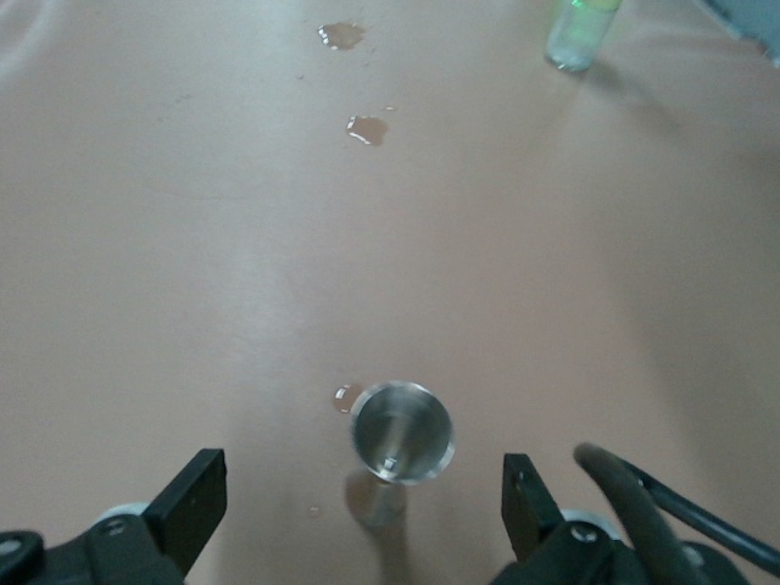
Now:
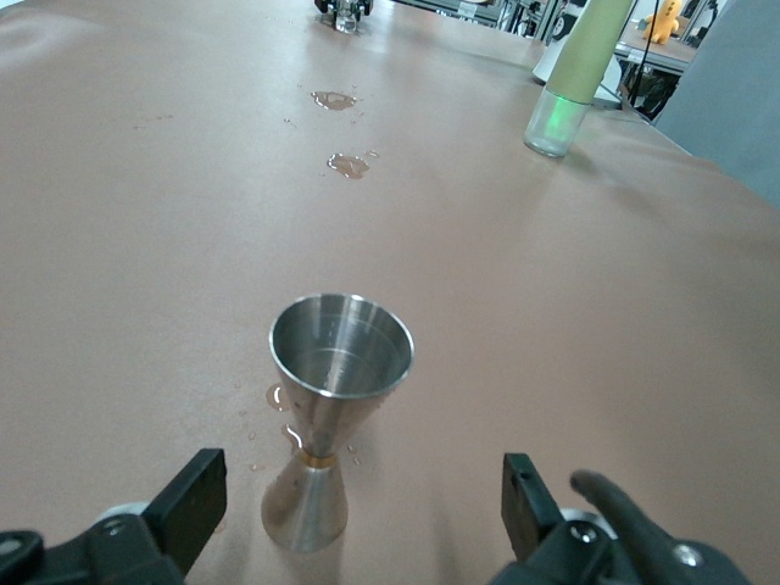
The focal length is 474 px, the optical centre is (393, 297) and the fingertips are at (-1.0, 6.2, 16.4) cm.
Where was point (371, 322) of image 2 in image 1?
[419, 399]
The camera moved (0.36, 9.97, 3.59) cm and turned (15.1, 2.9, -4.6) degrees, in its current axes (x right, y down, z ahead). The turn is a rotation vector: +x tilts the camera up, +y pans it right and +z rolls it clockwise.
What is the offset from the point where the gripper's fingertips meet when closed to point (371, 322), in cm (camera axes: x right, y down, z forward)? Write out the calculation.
Match in image 1: (419, 399)
Lens distortion: small
Corrected for the turn = (419, 399) rotated by (-15.1, -2.9, 4.6) degrees = (382, 542)
Disparity in y = 542 - 322 = 220 px
Pixels from centre = 542 - 297 = 245 px
Depth = (focal length × move down - pixels from centre × move ahead) / disparity = (474 × 9.97 - 245 × 3.59) / 220 = (4725.78 - 879.55) / 220 = 3846.23 / 220 = 17.5 cm
Right of the camera = (x - centre x) × depth / focal length = (371 - 393) × 17.5 / 474 = -0.8 cm
Down from the camera = (y - centre y) × depth / focal length = (322 - 297) × 17.5 / 474 = 0.9 cm
From the fingertips = (right, down, depth) - fingertips = (-0.8, 0.9, 17.5) - (-1.0, 6.2, 16.4) = (0.2, -5.3, 1.1) cm
Between the fingers? no
